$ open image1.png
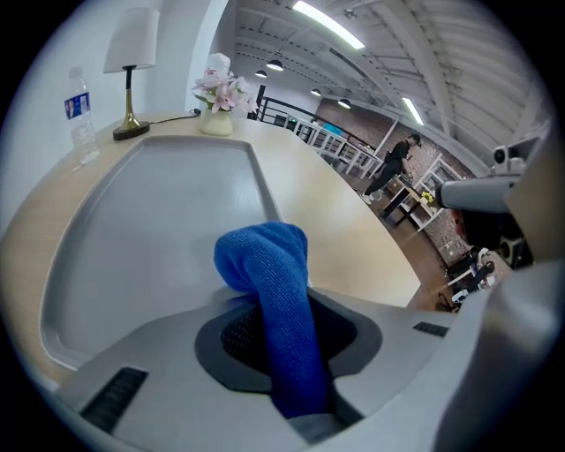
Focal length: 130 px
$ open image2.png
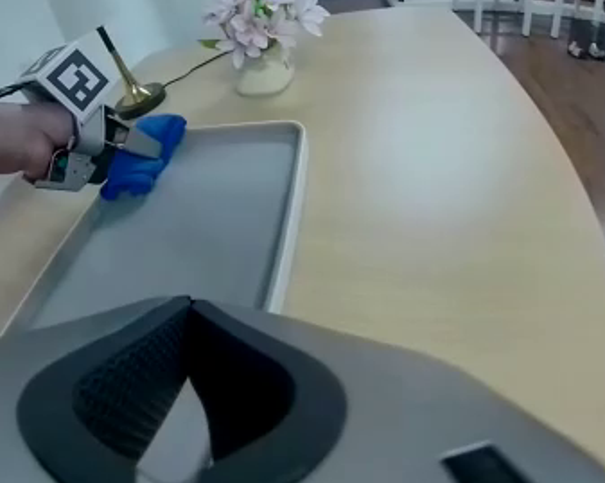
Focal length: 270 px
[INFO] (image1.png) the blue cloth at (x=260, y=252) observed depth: 9.5 centimeters
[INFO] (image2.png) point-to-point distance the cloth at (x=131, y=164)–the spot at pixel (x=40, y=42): 60.0 centimeters
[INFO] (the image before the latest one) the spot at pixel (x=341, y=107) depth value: 436.3 centimeters
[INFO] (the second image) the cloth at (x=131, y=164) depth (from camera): 28.0 centimeters
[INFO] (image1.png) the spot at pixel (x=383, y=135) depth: 364.6 centimeters
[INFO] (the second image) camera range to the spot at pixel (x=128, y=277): 24.7 centimeters
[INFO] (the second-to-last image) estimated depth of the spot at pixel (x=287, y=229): 11.6 centimeters
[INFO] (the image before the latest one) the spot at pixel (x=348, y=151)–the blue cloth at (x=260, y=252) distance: 462.8 centimeters
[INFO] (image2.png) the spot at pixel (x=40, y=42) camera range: 34.5 centimeters
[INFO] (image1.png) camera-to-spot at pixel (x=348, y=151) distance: 358.2 centimeters
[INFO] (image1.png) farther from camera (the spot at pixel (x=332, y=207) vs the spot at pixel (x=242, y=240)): the spot at pixel (x=332, y=207)
